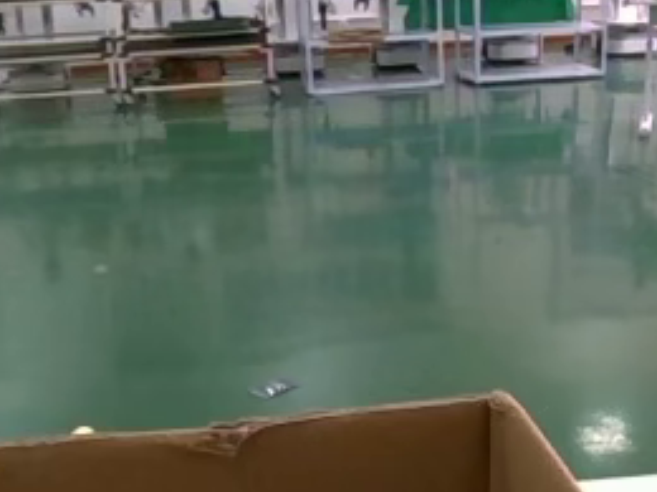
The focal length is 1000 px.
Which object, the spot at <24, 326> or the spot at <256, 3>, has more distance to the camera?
spot at <256, 3>
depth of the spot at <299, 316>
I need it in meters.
2.98
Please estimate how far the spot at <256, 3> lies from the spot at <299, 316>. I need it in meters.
3.59
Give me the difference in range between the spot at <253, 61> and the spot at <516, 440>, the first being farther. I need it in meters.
5.91
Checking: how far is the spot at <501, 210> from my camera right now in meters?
3.92
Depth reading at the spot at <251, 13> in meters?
6.15
